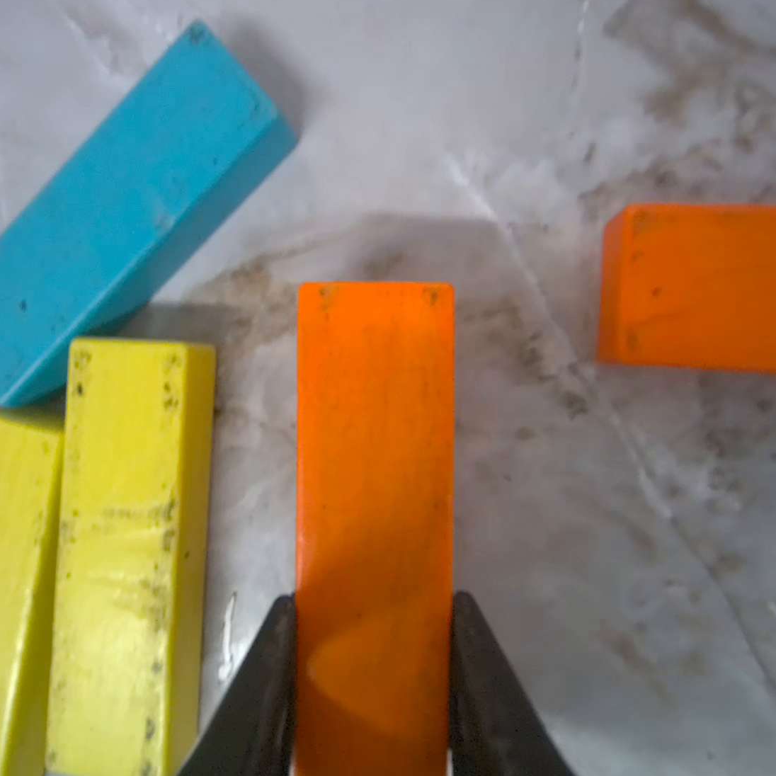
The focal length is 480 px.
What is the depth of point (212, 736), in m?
0.063
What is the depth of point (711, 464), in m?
0.100
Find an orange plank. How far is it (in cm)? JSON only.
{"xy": [375, 442], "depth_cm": 8.5}
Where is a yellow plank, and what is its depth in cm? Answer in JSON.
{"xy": [138, 517], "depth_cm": 10.5}
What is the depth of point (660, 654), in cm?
10.0
